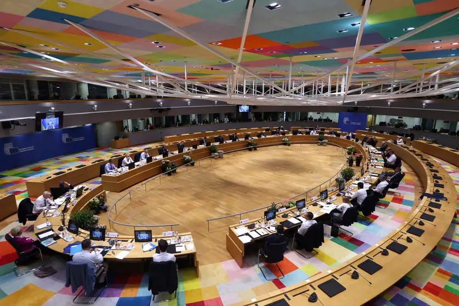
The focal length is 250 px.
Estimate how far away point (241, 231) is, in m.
6.29
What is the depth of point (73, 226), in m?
6.07
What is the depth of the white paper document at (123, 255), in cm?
522.3
